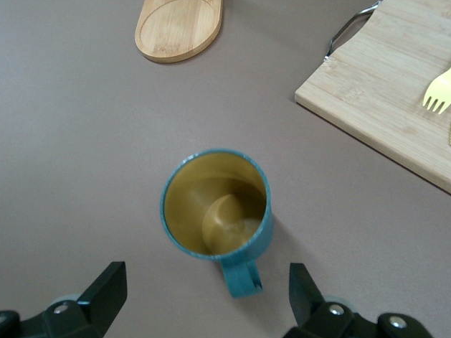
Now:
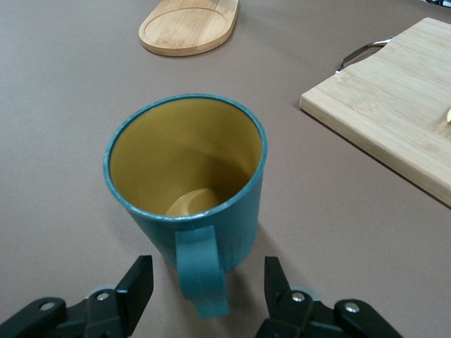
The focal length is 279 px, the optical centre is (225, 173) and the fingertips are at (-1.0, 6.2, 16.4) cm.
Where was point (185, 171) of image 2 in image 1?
[211, 189]
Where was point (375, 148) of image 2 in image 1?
[362, 136]
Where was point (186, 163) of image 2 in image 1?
[211, 185]
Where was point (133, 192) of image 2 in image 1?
[181, 226]
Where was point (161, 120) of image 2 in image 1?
[190, 171]
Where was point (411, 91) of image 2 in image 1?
[395, 70]
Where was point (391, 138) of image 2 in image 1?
[376, 126]
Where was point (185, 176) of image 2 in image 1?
[212, 192]
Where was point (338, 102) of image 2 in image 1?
[328, 94]
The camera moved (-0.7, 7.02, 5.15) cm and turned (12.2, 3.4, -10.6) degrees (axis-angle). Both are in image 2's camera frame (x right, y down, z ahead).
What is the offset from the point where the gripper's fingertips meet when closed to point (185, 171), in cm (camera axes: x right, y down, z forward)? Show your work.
Same point in image 1: (211, 189)
Lens distortion: small
Corrected for the turn = (211, 189) rotated by (-12.2, -3.4, 10.6) degrees = (185, 246)
Disparity in y = 246 - 171 = 75 px
Pixels from centre = 246 - 173 = 73 px
Depth = (focal length * move down - pixels from centre * move ahead) / disparity = (279 * 7.02 - 73 * 5.15) / 75 = (1958.58 - 375.95) / 75 = 1582.63 / 75 = 21.1 cm
Right of the camera = (x - centre x) * depth / focal length = (185 - 225) * 21.1 / 279 = -3.0 cm
Down from the camera = (y - centre y) * depth / focal length = (171 - 173) * 21.1 / 279 = -0.2 cm
From the fingertips = (right, down, depth) - fingertips = (-3.0, -0.2, 21.1) - (-1.0, 6.2, 16.4) = (-2.0, -6.4, 4.7) cm
Between the fingers? no
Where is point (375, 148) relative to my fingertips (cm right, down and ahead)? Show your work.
Same point in image 1: (362, 136)
Lens distortion: small
Corrected for the turn = (362, 136) rotated by (-12.2, -3.4, 10.6) degrees = (341, 219)
Disparity in y = 219 - 148 = 71 px
Pixels from centre = 219 - 173 = 46 px
Depth = (focal length * move down - pixels from centre * move ahead) / disparity = (279 * 7.02 - 46 * 5.15) / 71 = (1958.58 - 236.9) / 71 = 1721.68 / 71 = 24.2 cm
Right of the camera ~ 13.1 cm
Down from the camera ~ -2.3 cm
From the fingertips = (right, down, depth) - fingertips = (13.1, -2.3, 24.2) - (-1.0, 6.2, 16.4) = (14.1, -8.5, 7.8) cm
Between the fingers? no
